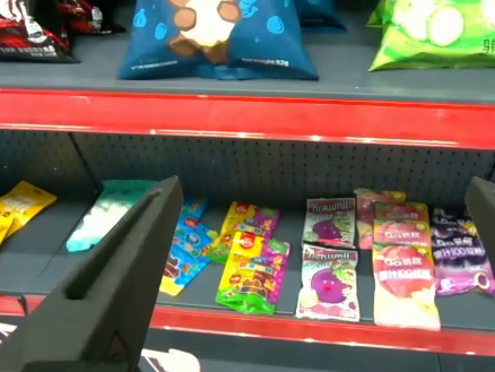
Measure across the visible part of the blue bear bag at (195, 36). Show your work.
Actual size ≈ 17.3 cm
Edge pixels: (131, 36), (301, 37)
Apparent size = √((301 − 131)² + (37 − 36)²) = 170 px
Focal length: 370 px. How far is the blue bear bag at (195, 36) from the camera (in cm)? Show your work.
Depth = focal length × actual size / apparent size = 370 × 17.3 / 170 = 37.7 cm
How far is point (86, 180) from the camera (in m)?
0.93
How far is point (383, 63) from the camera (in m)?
0.40
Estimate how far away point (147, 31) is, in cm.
37.2
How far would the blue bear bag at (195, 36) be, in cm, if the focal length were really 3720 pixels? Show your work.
Depth = focal length × actual size / apparent size = 3720 × 17.3 / 170 = 378.6 cm
